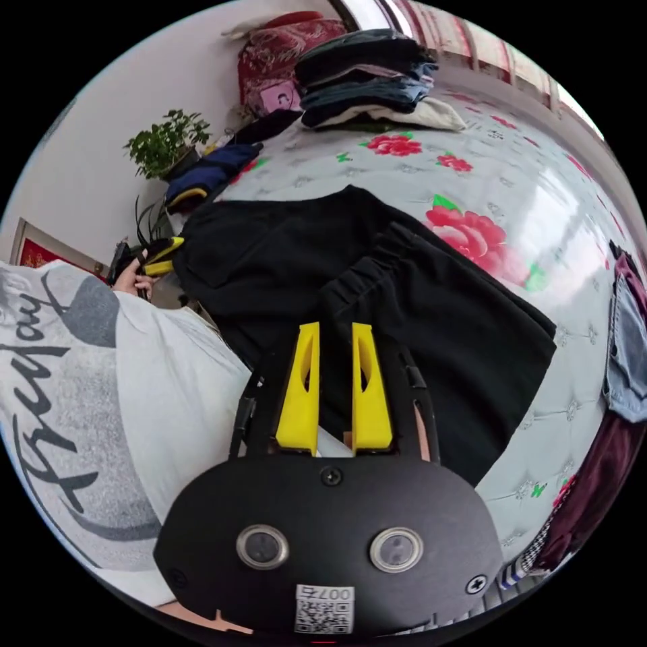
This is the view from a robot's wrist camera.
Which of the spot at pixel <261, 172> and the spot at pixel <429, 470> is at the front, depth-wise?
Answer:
The spot at pixel <429, 470>
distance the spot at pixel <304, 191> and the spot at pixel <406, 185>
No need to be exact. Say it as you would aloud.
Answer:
Twenty-five centimetres
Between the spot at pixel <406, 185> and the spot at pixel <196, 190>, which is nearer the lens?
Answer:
The spot at pixel <406, 185>
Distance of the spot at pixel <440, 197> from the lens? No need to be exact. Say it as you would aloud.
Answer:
Thirty centimetres
